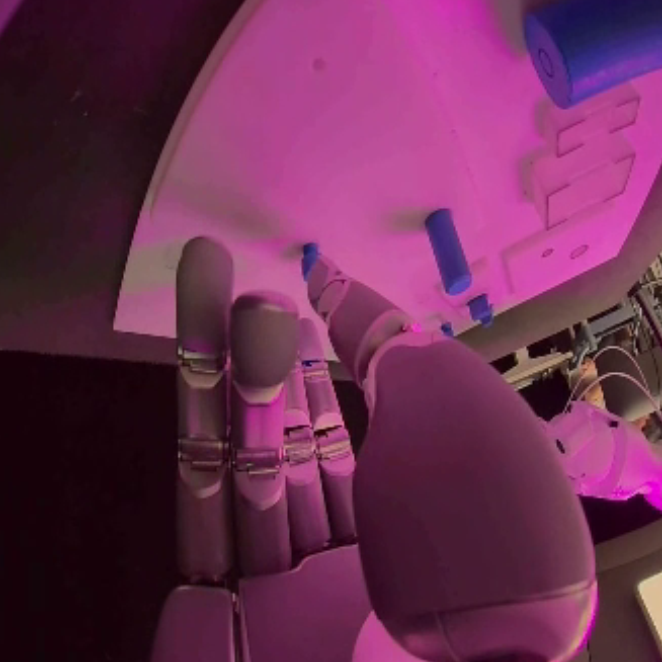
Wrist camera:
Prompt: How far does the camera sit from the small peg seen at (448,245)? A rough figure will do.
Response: Roughly 0.13 m

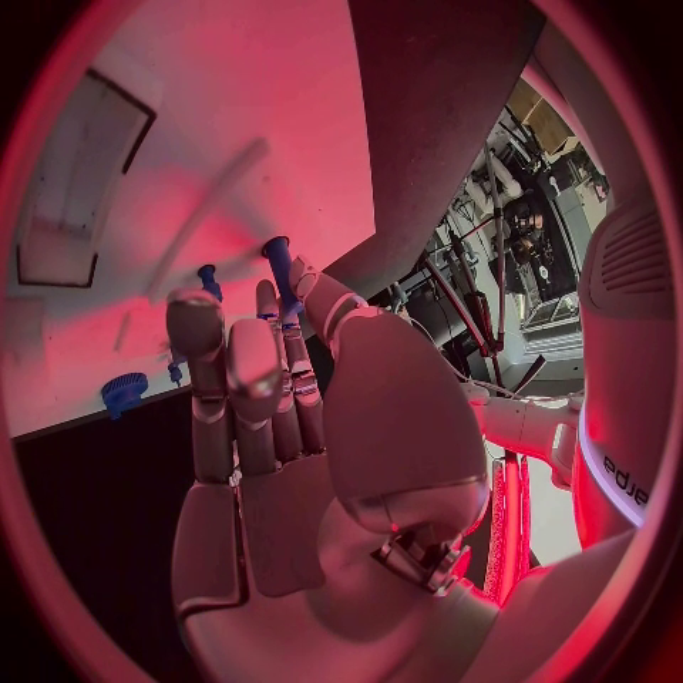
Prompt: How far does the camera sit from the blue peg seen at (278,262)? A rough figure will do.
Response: Roughly 0.12 m

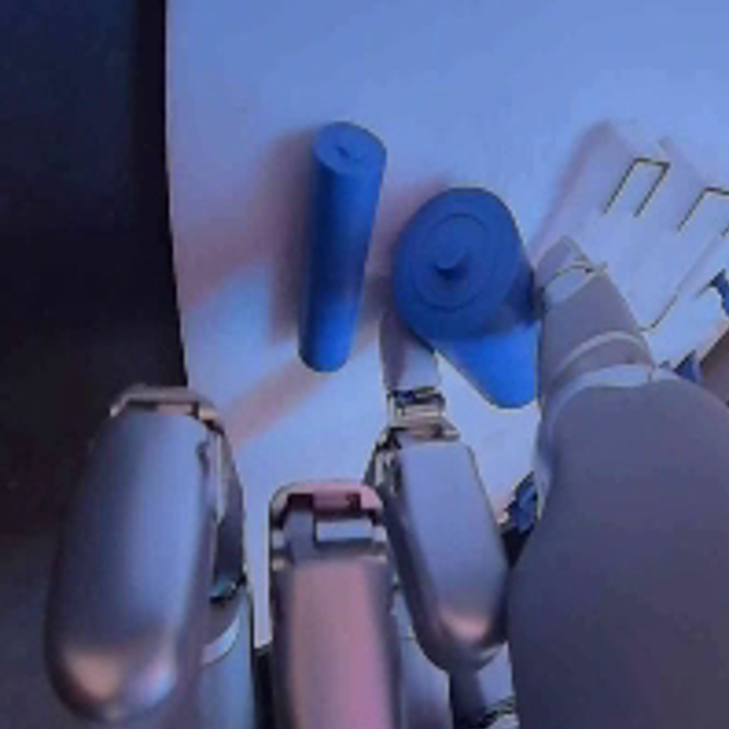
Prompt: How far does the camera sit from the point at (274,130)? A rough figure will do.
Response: Roughly 0.09 m

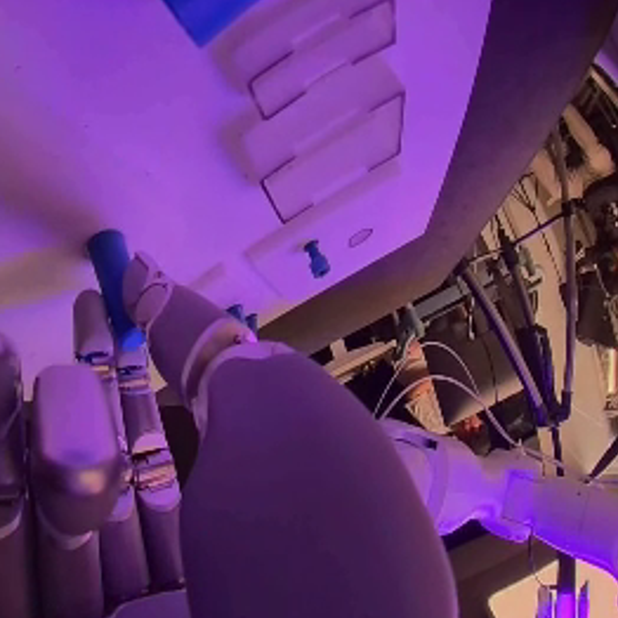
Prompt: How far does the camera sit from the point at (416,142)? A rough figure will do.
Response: Roughly 0.20 m

